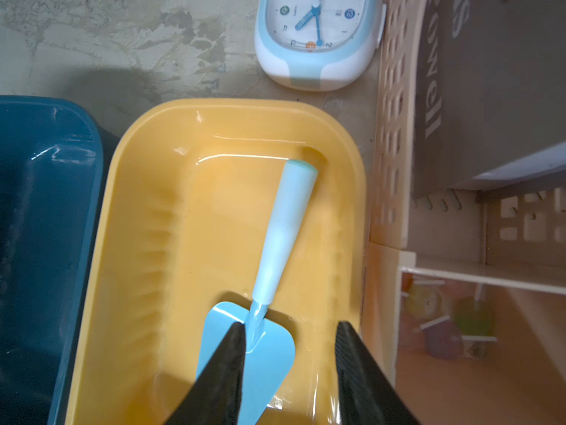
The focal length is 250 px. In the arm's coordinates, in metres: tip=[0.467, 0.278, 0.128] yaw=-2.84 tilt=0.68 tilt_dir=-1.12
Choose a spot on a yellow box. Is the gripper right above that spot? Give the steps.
Yellow box: pixel (201, 154)
Spot straight below the gripper: (306, 298)
Offset right in the image ≈ -0.090 m
Offset up in the image ≈ 0.110 m
Image right, in the arm's axes = (cos(yaw), sin(yaw)) = (cos(-2.84), sin(-2.84)) = (-0.955, -0.297)
Image up, in the arm's axes = (-sin(yaw), cos(yaw)) = (0.297, -0.955)
Move = offset right × image right + offset up × image up = -0.090 × (-0.955, -0.297) + 0.110 × (0.297, -0.955) = (0.119, -0.078) m
New position = tip + move = (0.467, 0.278) + (0.119, -0.078) = (0.586, 0.200) m
Length of the move = √(0.119² + (-0.078)²) = 0.142 m
Lined up (within 0.02 m)? 0.142 ≥ 0.02, so no
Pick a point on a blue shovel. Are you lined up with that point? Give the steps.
Blue shovel: pixel (270, 343)
Spot straight below the gripper: (306, 298)
Offset right in the image ≈ -0.026 m
Offset up in the image ≈ -0.031 m
Image right, in the arm's axes = (cos(yaw), sin(yaw)) = (cos(-2.84), sin(-2.84)) = (-0.955, -0.297)
Image up, in the arm's axes = (-sin(yaw), cos(yaw)) = (0.297, -0.955)
Move = offset right × image right + offset up × image up = -0.026 × (-0.955, -0.297) + (-0.031) × (0.297, -0.955) = (0.016, 0.037) m
New position = tip + move = (0.467, 0.278) + (0.016, 0.037) = (0.483, 0.315) m
Length of the move = √(0.016² + 0.037²) = 0.040 m
Lined up (within 0.02 m)? 0.040 ≥ 0.02, so no
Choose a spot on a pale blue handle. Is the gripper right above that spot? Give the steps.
Pale blue handle: pixel (298, 179)
Spot straight below the gripper: (306, 298)
Offset right in the image ≈ -0.004 m
Offset up in the image ≈ 0.081 m
Image right, in the arm's axes = (cos(yaw), sin(yaw)) = (cos(-2.84), sin(-2.84)) = (-0.955, -0.297)
Image up, in the arm's axes = (-sin(yaw), cos(yaw)) = (0.297, -0.955)
Move = offset right × image right + offset up × image up = -0.004 × (-0.955, -0.297) + 0.081 × (0.297, -0.955) = (0.028, -0.076) m
New position = tip + move = (0.467, 0.278) + (0.028, -0.076) = (0.495, 0.202) m
Length of the move = √(0.028² + (-0.076)²) = 0.081 m
Lined up (within 0.02 m)? 0.081 ≥ 0.02, so no
